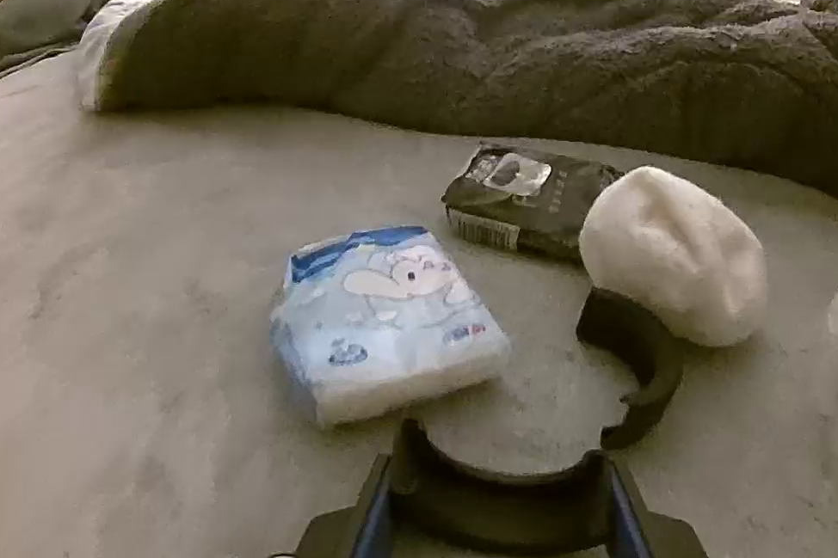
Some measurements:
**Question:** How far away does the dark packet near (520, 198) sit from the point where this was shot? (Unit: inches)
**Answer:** The depth is 7.9 in.

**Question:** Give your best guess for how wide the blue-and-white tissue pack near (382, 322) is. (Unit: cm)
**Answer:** Somewhere near 6.0 cm.

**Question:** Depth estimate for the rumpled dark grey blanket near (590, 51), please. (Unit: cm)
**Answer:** About 26.7 cm from the camera.

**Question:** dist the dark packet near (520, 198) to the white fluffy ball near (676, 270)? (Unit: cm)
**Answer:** Straight line: 7.7 cm.

